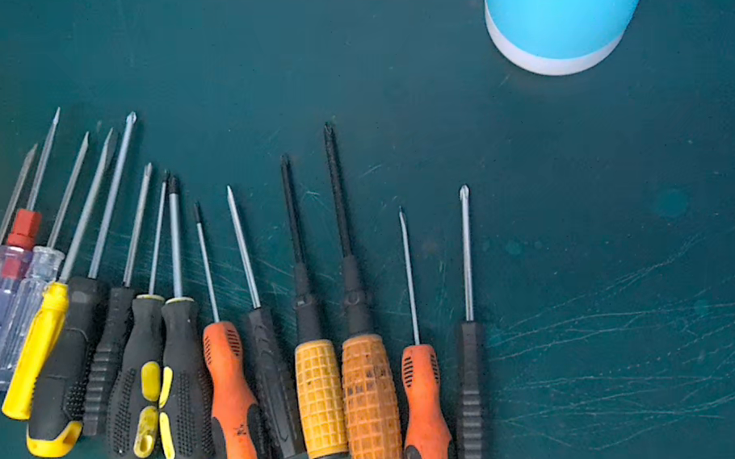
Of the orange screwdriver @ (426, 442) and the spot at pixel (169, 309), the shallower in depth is the orange screwdriver @ (426, 442).
